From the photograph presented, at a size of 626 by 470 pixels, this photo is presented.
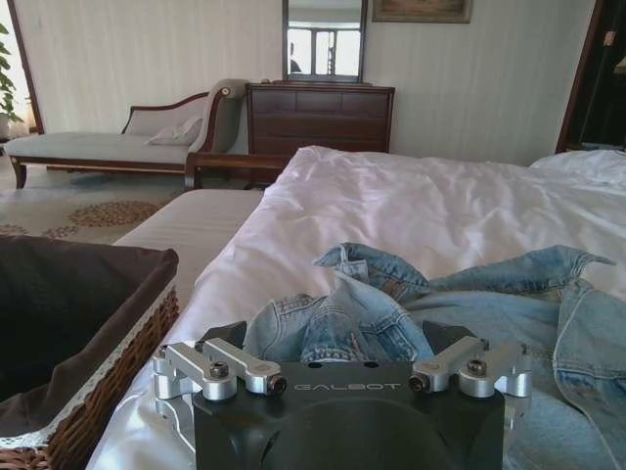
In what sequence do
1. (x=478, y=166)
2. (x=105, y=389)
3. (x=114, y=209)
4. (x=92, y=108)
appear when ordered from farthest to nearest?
(x=92, y=108) > (x=114, y=209) > (x=478, y=166) > (x=105, y=389)

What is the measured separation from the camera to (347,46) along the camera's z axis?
10.616 ft

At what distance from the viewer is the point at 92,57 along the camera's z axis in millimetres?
3395

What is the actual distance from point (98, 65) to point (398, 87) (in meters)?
2.68

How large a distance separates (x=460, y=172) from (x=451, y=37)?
2385 mm

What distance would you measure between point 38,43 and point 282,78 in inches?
85.85

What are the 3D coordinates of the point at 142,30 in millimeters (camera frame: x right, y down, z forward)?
(-1492, -1800, 3296)

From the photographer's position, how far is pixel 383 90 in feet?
9.66

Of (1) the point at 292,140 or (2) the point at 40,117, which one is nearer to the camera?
(1) the point at 292,140

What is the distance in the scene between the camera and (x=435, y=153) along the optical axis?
3551 mm

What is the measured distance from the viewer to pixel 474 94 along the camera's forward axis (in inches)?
131.75

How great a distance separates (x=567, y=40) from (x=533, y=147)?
870 mm

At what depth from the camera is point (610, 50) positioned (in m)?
3.01

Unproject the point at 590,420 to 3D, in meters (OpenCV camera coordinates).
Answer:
(0.250, 0.164, 0.347)

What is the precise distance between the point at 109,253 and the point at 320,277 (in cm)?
32.2

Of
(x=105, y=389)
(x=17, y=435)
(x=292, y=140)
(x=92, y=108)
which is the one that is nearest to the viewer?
(x=17, y=435)

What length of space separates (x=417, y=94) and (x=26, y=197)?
3.28m

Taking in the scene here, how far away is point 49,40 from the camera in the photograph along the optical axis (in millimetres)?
3361

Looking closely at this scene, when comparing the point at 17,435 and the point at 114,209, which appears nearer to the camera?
the point at 17,435

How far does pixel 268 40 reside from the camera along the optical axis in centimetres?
327.3

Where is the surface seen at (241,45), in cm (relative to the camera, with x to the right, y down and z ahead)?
(-63.8, -166.9, 329.9)

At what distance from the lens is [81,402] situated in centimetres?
36.5

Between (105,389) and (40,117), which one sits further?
(40,117)
